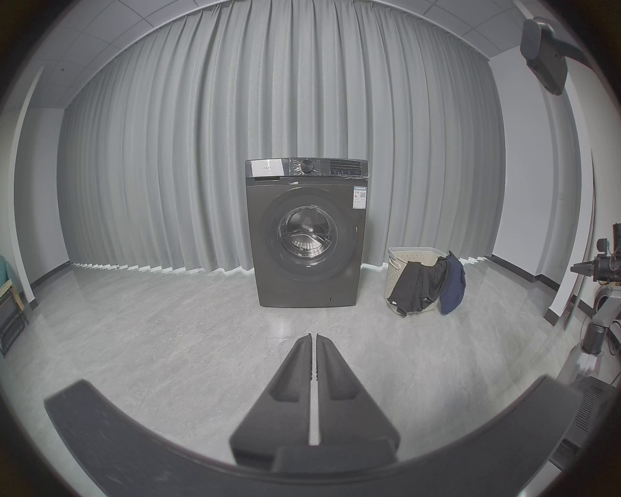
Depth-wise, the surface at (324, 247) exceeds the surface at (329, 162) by 14 cm.
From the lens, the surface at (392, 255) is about 94 cm away.
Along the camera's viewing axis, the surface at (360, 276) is 141 cm out.
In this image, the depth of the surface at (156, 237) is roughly 128 cm.
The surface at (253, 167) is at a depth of 73 cm.
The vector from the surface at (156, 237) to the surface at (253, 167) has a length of 137 cm.
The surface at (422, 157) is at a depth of 122 cm.
